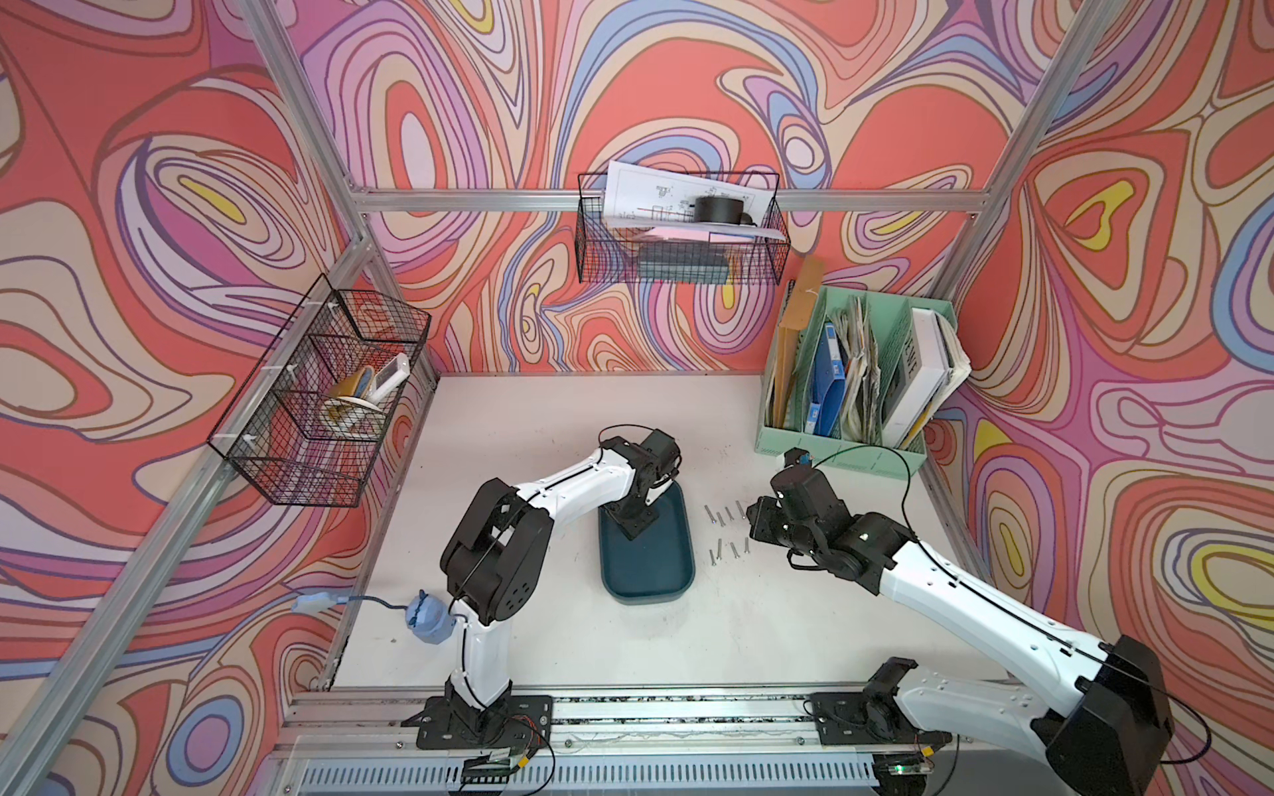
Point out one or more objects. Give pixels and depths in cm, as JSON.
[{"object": "aluminium base rail", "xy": [734, 743], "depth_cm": 74.0}, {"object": "green file organizer", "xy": [825, 398], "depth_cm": 95.6}, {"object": "tape rolls in basket", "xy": [361, 389], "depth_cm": 76.4}, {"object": "blue folder", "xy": [831, 377], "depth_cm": 91.9}, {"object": "white book", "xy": [928, 364], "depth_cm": 87.3}, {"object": "stack of magazines", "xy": [864, 422], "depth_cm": 99.8}]
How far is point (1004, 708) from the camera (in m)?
0.514
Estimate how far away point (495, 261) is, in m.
1.030
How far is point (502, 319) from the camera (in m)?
1.141
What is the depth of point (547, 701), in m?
0.765
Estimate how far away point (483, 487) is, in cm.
53.1
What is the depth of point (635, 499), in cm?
74.6
